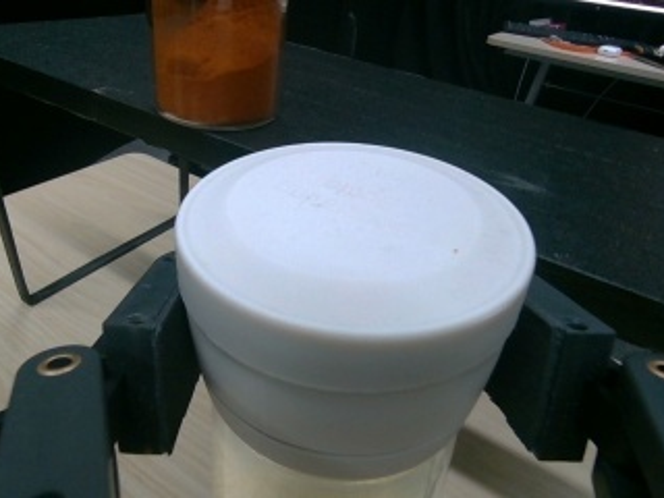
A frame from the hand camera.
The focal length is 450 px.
What's the distance to the surface at (474,283) from the camera position? I need it in centimetres. Just the number.
=> 6.5
The surface at (303,277) further away than the black table located at (434,135)? Answer yes or no. If something is missing from the image, reply NOT_FOUND.
=> no
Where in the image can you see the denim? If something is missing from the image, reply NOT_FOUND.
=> NOT_FOUND
Where in the image do you see the white lid, and how far from the camera (in centimetres)? If something is missing from the image, reply NOT_FOUND.
=> (355,260), 6.6 centimetres
